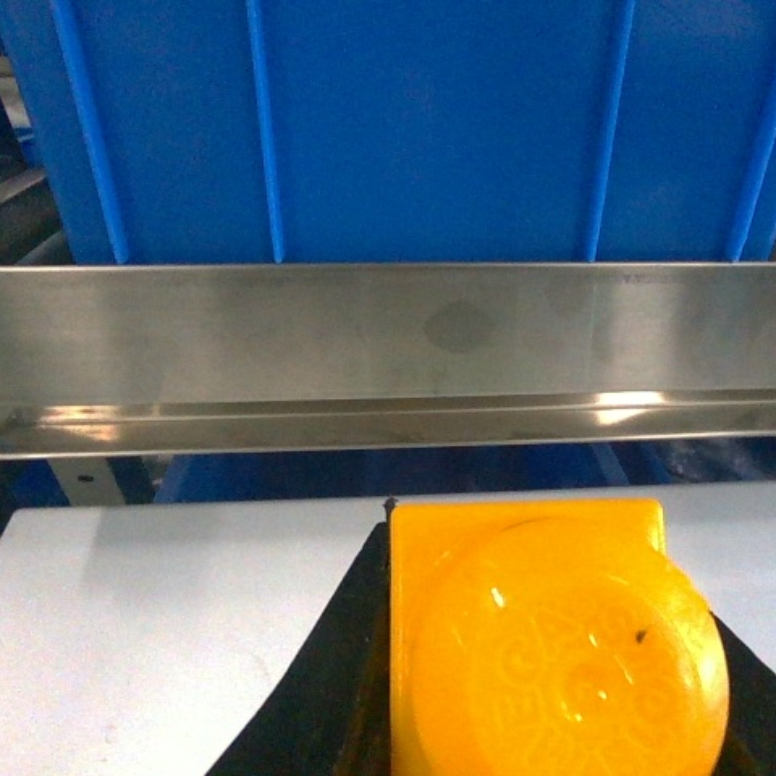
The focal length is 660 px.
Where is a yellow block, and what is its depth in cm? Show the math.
Location: (555, 647)
Opposite edges: (389, 638), (717, 636)
Size in pixels = sqrt((717 - 389)**2 + (638 - 636)**2) = 328 px
Actual size ~ 3.3 cm
Depth = focal length * actual size / size in pixels = 660 * 3.3 / 328 = 6.6 cm
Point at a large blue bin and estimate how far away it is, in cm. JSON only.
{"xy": [425, 128], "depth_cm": 25.7}
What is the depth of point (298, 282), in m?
0.277
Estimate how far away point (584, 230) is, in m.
0.284
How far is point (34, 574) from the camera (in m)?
0.373
